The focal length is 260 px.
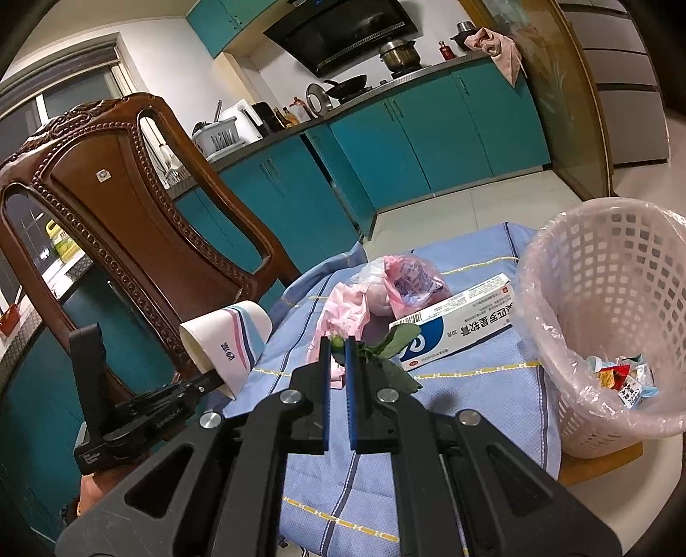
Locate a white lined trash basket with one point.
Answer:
(609, 317)

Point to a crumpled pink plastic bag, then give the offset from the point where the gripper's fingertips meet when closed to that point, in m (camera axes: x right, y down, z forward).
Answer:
(386,291), offset (0.051, -0.021, 0.161)

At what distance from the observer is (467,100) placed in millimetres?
1079

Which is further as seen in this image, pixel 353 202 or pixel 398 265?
pixel 353 202

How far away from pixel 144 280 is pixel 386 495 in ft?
1.252

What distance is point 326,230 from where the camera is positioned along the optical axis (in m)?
1.276

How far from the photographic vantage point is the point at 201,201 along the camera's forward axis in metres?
0.729

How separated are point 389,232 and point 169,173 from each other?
1.272m

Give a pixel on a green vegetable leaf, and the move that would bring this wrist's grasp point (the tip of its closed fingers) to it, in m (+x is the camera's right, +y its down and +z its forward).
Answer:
[397,343], offset (0.031, -0.001, 0.010)

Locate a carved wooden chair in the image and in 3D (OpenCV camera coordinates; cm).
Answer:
[124, 214], at (-32.2, -9.5, 29.2)

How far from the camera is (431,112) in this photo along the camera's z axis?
47.52 inches

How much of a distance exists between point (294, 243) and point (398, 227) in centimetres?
70.8

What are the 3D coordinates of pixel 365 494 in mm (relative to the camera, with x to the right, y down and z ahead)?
(22, 178, 163)

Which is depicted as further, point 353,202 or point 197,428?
point 353,202

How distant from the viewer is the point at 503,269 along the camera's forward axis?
27.6cm

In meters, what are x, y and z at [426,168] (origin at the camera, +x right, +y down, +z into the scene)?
(0.533, -0.670, 1.449)

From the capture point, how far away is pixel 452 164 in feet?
4.489

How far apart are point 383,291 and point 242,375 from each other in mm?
173

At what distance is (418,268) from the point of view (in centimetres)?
25.8

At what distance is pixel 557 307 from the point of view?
0.713 ft

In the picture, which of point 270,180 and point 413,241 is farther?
point 413,241
